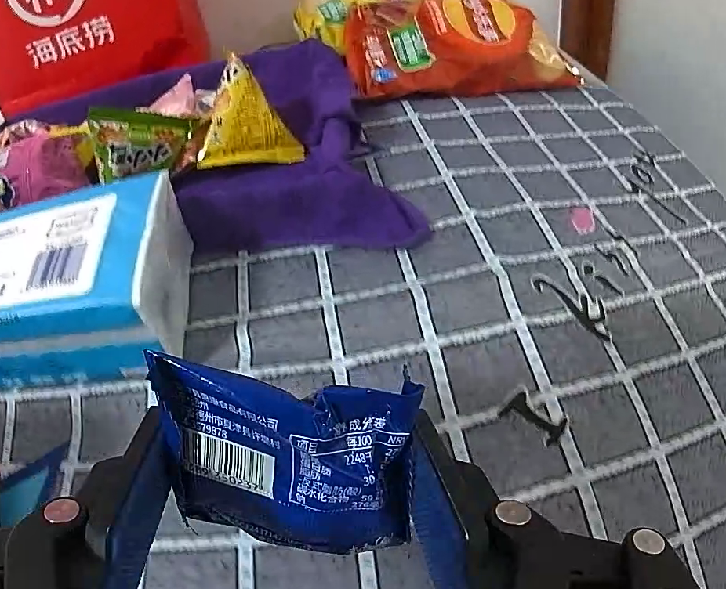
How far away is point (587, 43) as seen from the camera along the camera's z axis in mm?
526

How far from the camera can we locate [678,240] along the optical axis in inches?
9.73

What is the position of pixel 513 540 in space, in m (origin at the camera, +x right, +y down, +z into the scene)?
(0.027, 0.041, 0.072)

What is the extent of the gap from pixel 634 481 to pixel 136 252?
22.4 cm

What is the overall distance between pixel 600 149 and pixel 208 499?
337 millimetres

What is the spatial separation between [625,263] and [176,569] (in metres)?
0.257

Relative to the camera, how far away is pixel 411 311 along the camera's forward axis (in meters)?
0.226

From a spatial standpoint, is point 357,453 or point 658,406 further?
point 658,406

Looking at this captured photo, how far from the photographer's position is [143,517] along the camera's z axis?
0.256 feet

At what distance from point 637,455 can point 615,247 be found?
12.2 centimetres

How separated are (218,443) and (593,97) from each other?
0.411 meters

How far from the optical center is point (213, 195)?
0.240m

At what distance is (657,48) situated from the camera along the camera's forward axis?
0.429 m

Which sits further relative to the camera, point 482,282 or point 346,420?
point 482,282

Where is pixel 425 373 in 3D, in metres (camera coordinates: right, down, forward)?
(0.027, 0.034, 0.205)

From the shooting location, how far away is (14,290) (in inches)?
6.85

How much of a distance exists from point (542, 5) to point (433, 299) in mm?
520

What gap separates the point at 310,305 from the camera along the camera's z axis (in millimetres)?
233

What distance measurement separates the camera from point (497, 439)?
0.181 metres

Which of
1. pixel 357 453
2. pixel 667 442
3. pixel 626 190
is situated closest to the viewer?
pixel 357 453

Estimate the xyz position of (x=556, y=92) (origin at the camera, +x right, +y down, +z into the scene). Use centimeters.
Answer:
(17.2, -17.1, 36.7)

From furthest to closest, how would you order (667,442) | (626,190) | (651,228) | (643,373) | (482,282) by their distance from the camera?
(626,190) > (651,228) > (482,282) > (643,373) > (667,442)

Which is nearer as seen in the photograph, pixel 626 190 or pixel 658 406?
pixel 658 406
